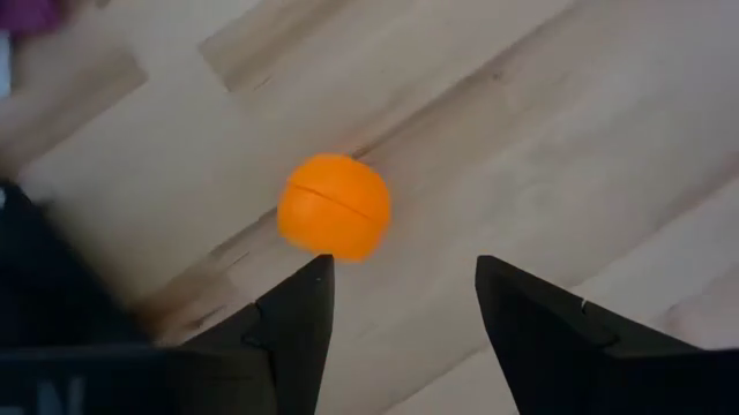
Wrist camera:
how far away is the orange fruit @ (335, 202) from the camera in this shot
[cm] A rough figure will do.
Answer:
About 16 centimeters.
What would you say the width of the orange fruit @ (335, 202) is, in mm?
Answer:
Somewhere near 50 millimeters.
